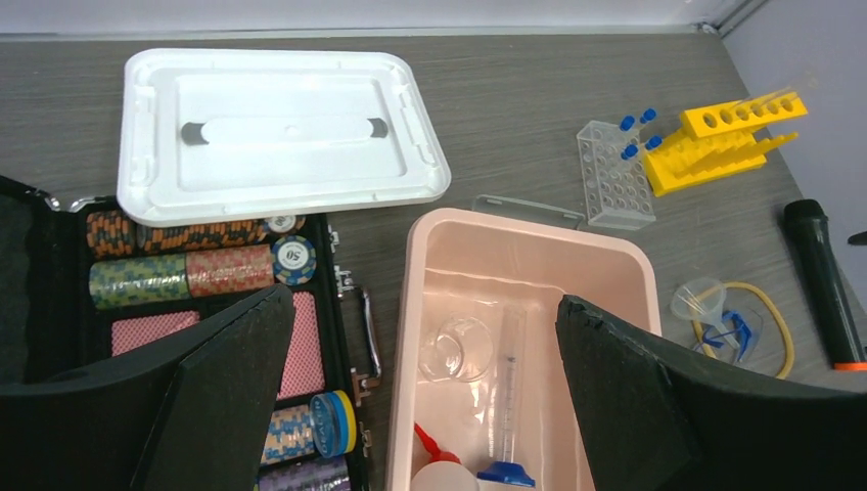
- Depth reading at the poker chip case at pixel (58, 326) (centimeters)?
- 33.2 cm
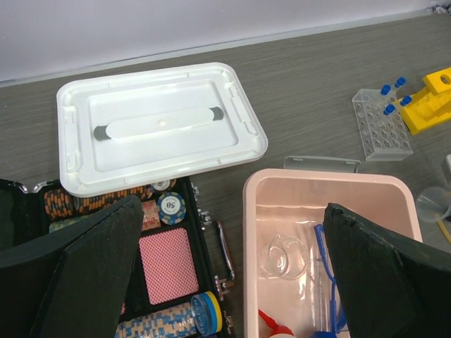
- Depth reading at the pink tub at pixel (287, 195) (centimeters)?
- 41.1 cm
